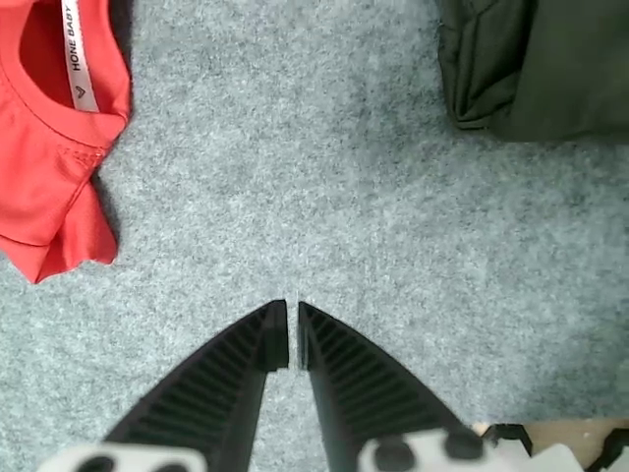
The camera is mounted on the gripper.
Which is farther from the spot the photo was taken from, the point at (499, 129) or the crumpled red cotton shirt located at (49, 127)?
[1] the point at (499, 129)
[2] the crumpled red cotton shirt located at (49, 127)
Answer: 2
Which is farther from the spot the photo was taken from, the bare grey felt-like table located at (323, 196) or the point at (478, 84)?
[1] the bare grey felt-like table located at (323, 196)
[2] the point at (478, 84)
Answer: 1
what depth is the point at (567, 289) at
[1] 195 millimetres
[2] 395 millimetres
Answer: 1
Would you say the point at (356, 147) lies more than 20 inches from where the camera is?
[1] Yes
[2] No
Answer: 2
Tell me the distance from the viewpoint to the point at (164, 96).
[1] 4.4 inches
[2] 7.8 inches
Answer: 2
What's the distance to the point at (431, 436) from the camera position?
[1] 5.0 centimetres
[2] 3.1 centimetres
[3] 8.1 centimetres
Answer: 3
